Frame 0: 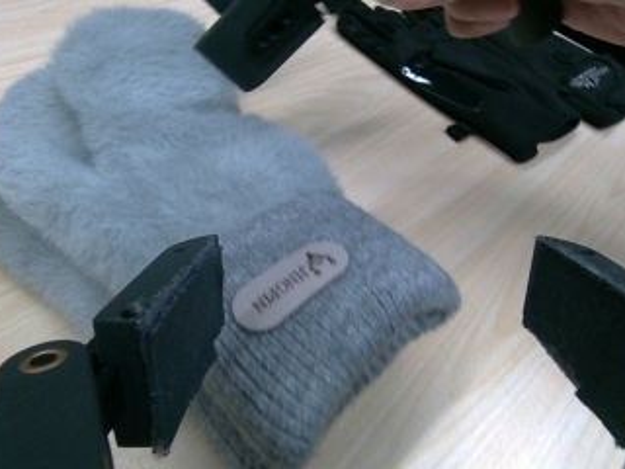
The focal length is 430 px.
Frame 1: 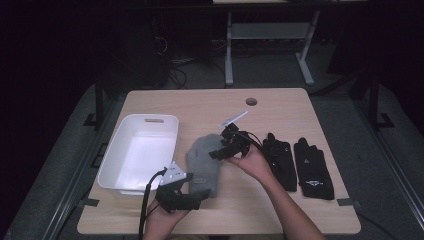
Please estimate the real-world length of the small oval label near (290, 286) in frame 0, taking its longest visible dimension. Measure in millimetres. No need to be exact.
36
